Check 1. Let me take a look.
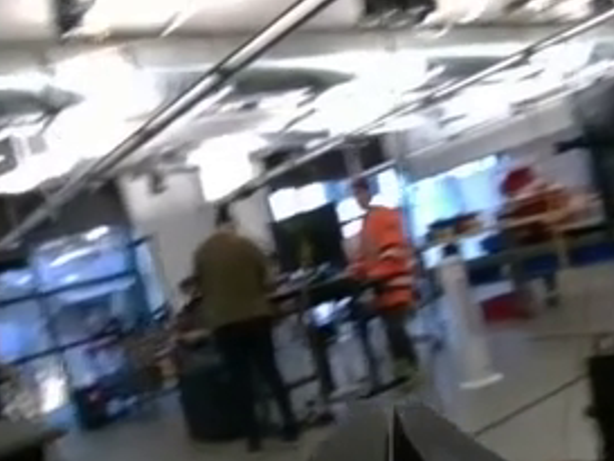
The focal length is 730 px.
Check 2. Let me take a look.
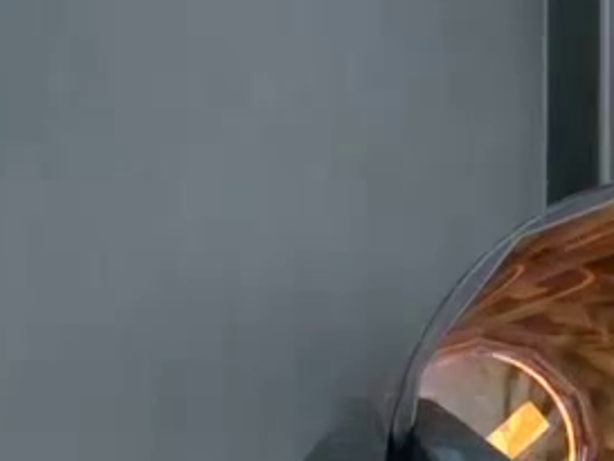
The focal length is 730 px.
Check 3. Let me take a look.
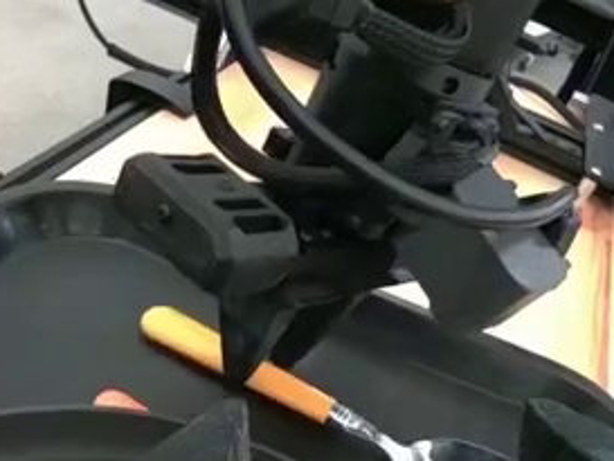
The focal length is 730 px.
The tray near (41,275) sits 0.3 m from the camera.
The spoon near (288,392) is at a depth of 0.3 m.
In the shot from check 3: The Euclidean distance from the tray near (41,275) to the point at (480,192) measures 0.2 m.
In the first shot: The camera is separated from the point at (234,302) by 4.2 m.
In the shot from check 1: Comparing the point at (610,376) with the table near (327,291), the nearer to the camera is the point at (610,376).
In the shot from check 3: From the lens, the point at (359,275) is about 0.3 m away.
